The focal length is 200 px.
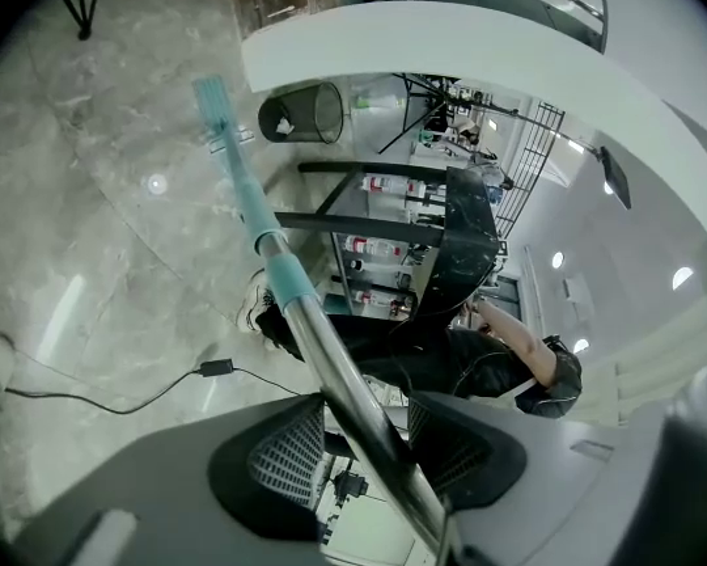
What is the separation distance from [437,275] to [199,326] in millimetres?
832

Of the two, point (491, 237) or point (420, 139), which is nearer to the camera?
point (491, 237)

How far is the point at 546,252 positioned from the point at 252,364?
8.566 m

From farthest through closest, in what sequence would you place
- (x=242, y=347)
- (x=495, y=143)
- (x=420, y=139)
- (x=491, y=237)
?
1. (x=495, y=143)
2. (x=420, y=139)
3. (x=242, y=347)
4. (x=491, y=237)

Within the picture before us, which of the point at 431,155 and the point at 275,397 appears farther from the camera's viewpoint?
the point at 431,155

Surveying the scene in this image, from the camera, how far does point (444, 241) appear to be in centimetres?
48.3

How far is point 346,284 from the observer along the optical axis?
3.175 feet

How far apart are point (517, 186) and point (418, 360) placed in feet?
24.965

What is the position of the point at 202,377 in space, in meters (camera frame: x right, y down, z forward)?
(-0.596, 0.356, 0.617)

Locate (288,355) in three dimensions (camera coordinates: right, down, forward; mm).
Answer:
(-437, 478, 1233)

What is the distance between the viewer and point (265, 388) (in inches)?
40.40

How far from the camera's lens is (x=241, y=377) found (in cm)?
83.4

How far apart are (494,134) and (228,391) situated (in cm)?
740.6

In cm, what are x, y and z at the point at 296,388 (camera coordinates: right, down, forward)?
(-46.1, 82.7, 141.0)

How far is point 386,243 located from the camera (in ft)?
2.608

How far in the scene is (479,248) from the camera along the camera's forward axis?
1.483 ft

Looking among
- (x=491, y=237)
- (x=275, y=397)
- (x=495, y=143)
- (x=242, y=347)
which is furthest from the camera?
(x=495, y=143)

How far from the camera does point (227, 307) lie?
717mm

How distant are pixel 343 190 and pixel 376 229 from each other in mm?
270

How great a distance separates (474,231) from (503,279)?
7394 mm

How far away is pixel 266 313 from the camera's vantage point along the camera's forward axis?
0.771 meters

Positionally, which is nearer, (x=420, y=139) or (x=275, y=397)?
(x=275, y=397)

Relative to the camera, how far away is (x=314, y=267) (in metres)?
1.358
